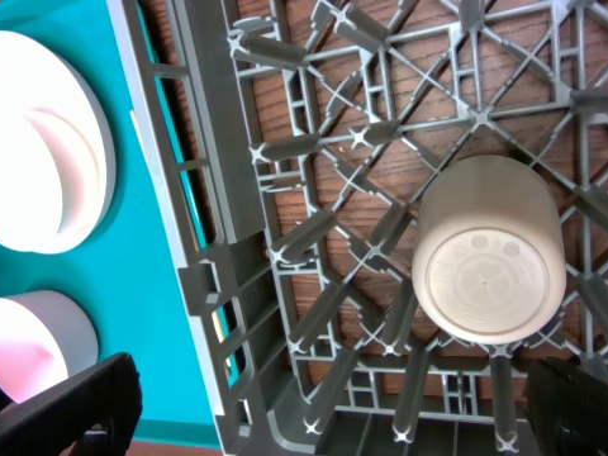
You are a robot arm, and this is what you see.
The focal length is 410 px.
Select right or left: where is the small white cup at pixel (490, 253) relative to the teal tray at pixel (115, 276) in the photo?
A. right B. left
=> A. right
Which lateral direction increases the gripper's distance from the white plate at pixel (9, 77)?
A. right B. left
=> A. right
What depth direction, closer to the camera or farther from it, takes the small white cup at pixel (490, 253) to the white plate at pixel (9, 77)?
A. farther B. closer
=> A. farther
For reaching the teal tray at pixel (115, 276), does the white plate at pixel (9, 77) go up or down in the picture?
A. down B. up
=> A. down
